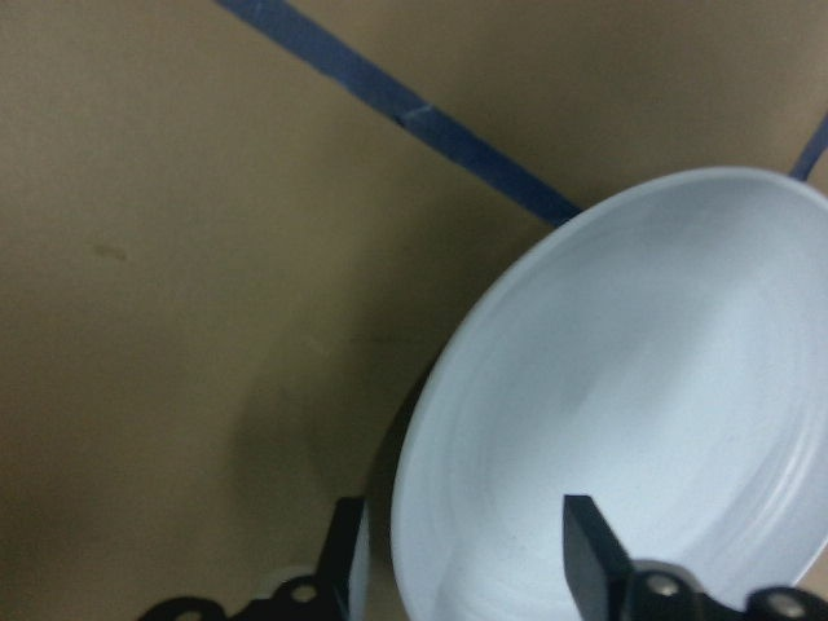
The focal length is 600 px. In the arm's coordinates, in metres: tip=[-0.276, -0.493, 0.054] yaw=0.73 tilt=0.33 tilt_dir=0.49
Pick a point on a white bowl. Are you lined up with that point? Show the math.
White bowl: at (639, 368)
Where the gripper would land: (423, 474)
Offset right in the picture ~ 0.085 m
Offset up in the picture ~ 0.025 m
Picture right, in the arm's axes = (cos(yaw), sin(yaw)) = (cos(0.73), sin(0.73)) = (0.745, 0.667)
Picture up, in the arm's axes = (-sin(yaw), cos(yaw)) = (-0.667, 0.745)
Move = offset right * picture right + offset up * picture up = 0.085 * (0.745, 0.667) + 0.025 * (-0.667, 0.745) = (0.047, 0.075) m
Target = tip + move = (-0.276, -0.493) + (0.047, 0.075) = (-0.229, -0.418) m
Distance to move = sqrt(0.047**2 + 0.075**2) = 0.089 m
Lined up (within 0.02 m)? 0.089 >= 0.02, so no
